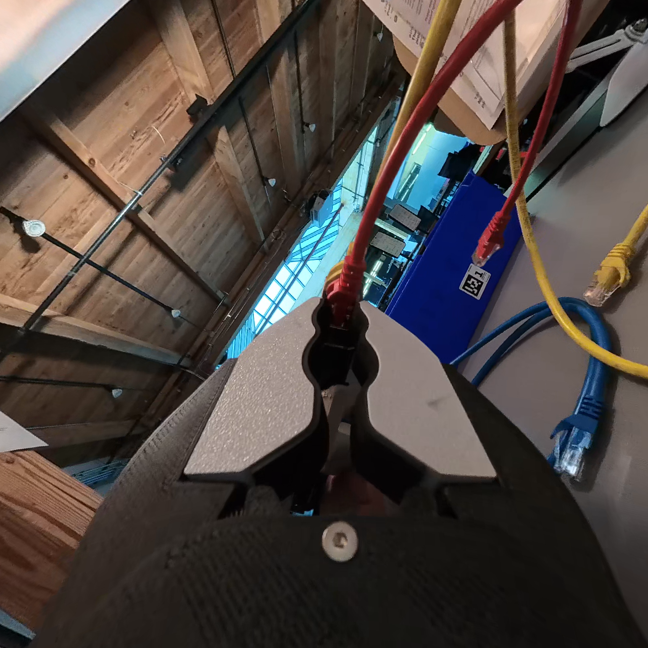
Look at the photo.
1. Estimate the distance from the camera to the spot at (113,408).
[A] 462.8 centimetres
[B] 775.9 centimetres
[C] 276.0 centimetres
[A]
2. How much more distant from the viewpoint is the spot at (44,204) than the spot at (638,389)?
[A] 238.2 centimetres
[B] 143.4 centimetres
[A]
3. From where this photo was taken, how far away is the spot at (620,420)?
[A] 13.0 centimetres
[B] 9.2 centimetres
[A]
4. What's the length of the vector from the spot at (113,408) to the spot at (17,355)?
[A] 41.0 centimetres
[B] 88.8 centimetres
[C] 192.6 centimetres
[C]
